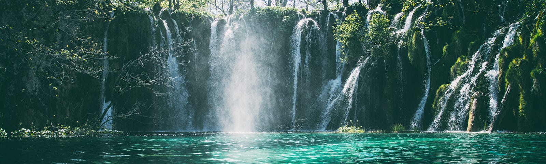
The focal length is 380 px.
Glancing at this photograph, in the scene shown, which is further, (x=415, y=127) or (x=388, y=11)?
(x=388, y=11)

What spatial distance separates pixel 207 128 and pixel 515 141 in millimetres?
20802

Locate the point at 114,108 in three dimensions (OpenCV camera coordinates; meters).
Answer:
(-10.95, 1.82, 25.94)

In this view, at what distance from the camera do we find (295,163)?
738 centimetres

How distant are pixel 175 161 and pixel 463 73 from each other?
18.2 m

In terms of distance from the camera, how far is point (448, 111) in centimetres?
2025

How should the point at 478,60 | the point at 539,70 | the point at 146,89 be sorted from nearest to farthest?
1. the point at 539,70
2. the point at 478,60
3. the point at 146,89

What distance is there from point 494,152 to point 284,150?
5.03 metres

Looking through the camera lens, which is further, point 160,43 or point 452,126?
point 160,43

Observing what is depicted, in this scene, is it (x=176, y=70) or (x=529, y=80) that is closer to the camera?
(x=529, y=80)

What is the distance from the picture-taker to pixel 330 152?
30.8 feet

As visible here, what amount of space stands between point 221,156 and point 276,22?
77.2 ft

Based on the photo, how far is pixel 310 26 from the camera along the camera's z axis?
29.8 metres

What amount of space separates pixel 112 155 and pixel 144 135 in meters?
10.6

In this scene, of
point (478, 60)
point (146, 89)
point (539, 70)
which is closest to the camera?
point (539, 70)

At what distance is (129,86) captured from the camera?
26.6 m

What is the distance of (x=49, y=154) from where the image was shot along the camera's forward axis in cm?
880

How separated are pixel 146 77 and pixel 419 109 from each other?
18.6 m

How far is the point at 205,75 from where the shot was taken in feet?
96.4

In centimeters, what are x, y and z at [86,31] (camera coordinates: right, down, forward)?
(-1233, -331, 2488)

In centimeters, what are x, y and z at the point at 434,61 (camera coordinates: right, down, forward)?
(1012, -127, 2361)

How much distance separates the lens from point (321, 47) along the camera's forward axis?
2942 cm

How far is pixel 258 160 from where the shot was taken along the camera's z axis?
26.0 ft
